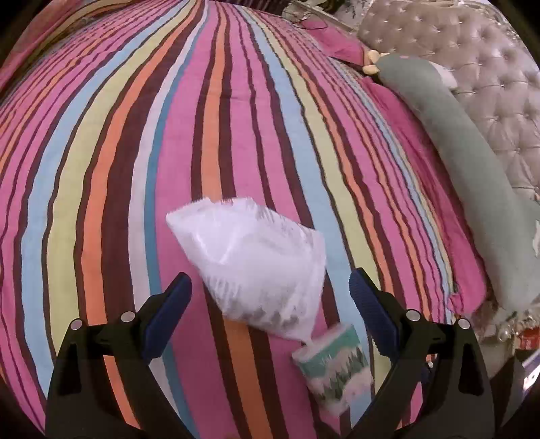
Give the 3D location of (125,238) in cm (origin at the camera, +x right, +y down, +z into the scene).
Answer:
(-10.2, 1.3, 12.0)

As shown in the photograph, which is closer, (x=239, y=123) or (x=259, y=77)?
(x=239, y=123)

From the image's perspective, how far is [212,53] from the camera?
25.6 centimetres

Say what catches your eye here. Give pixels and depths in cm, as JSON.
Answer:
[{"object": "crumpled white plastic bag", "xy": [257, 267], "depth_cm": 10.3}]

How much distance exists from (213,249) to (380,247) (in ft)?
0.656

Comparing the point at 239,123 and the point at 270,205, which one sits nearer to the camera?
the point at 270,205

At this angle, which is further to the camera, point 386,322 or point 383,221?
point 383,221

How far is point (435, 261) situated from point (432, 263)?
0.059ft

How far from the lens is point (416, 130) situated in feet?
1.275

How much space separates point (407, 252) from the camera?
241 mm

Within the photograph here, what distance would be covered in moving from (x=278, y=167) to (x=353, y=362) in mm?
187

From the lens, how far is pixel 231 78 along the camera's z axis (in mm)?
237

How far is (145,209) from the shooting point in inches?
5.27

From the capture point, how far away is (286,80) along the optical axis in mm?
292

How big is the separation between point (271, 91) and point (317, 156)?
0.409 ft

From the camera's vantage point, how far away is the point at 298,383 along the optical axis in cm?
12.4

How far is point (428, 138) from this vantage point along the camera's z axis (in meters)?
0.363

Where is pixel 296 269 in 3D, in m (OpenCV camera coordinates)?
(0.016, 0.030, 0.123)
